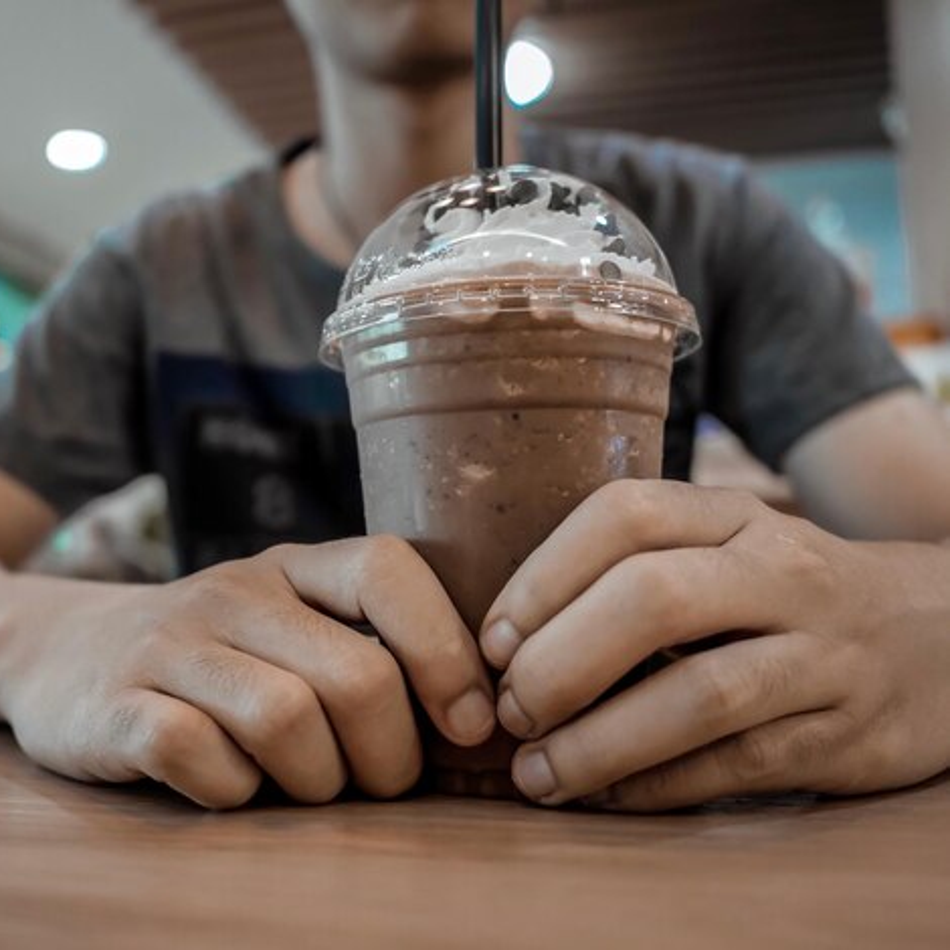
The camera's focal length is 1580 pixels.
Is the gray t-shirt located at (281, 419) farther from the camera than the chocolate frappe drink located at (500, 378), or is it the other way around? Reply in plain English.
the gray t-shirt
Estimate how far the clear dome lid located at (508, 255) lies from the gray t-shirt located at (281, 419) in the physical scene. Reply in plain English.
Approximately 0.380 meters.
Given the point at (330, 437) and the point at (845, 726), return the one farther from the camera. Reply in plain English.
The point at (330, 437), it's more distant.
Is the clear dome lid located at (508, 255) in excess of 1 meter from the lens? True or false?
False.
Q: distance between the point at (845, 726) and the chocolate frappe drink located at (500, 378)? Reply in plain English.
Straight line: 0.123 meters.
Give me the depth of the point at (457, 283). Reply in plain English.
It's roughly 0.407 meters from the lens.
